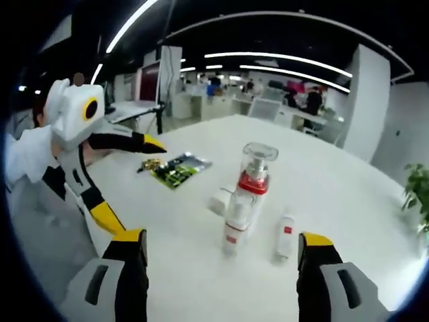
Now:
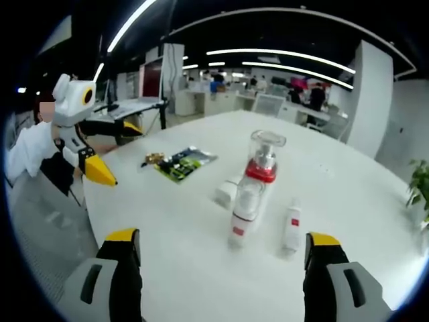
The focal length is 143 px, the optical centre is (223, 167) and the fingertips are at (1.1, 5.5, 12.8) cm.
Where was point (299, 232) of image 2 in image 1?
[292, 239]
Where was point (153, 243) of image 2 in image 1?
[151, 248]
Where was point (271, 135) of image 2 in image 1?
[263, 148]
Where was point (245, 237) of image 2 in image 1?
[238, 245]
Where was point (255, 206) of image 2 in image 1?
[246, 217]
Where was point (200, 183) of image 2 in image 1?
[195, 190]
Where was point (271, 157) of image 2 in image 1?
[263, 170]
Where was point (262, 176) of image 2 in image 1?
[254, 188]
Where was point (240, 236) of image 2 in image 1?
[233, 244]
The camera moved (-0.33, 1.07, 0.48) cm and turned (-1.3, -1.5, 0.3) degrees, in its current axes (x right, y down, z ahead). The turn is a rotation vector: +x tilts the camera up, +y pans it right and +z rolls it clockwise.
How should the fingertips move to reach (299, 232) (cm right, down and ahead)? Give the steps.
Match in image 1: (292, 239)
Lens distortion: too large to triangulate
Depth ~ 19.4 cm
Right of the camera ~ 12.6 cm
Down from the camera ~ 10.6 cm
Offset = (right, down, depth) - fingertips = (12.6, 10.6, 19.4) - (1.1, 5.5, 12.8) = (11.5, 5.1, 6.6) cm
Between the fingers? no
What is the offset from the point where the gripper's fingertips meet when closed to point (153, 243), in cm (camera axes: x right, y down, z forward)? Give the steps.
Match in image 1: (151, 248)
Lens distortion: too large to triangulate
Depth ~ 19.1 cm
Right of the camera ~ -11.5 cm
Down from the camera ~ 12.4 cm
Offset = (right, down, depth) - fingertips = (-11.5, 12.4, 19.1) - (1.1, 5.5, 12.8) = (-12.6, 6.9, 6.3) cm
Between the fingers? no
